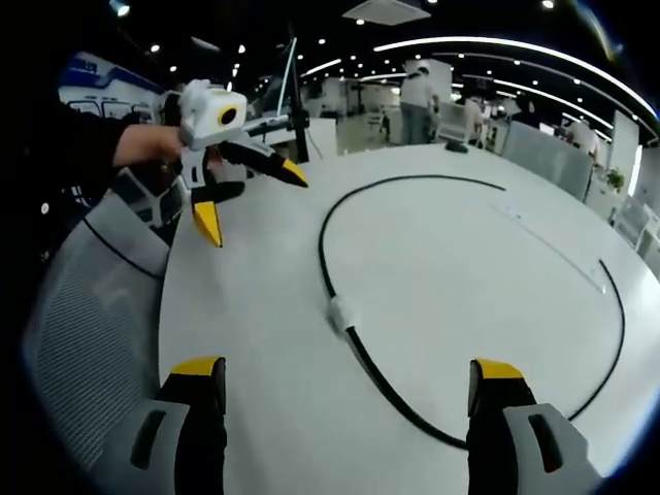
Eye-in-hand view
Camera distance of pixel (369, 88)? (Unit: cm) 398.5 centimetres.
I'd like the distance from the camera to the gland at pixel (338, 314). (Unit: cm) 18.5 centimetres.
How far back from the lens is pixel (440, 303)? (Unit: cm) 20.4 centimetres.
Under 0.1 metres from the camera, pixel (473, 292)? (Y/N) N.
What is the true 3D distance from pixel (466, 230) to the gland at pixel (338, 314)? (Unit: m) 0.248 metres.
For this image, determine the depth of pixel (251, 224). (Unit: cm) 35.2 centimetres.
